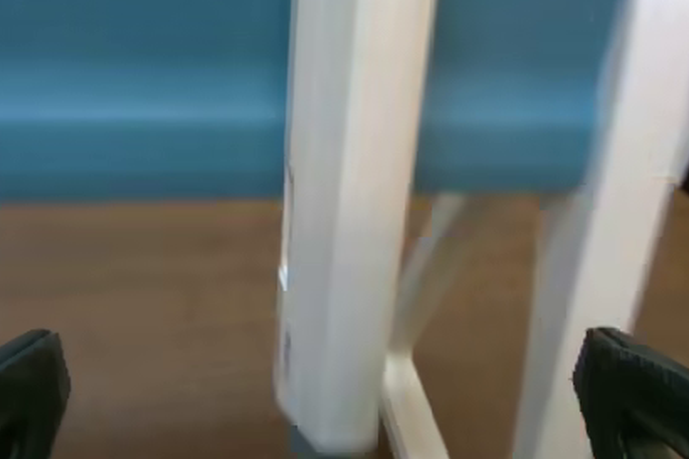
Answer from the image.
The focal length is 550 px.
The end effector reaches the pipette located at (x=350, y=113) with its fingertips after moving 0.6 centimeters right, 2.5 centimeters up and 4.3 centimeters forward.
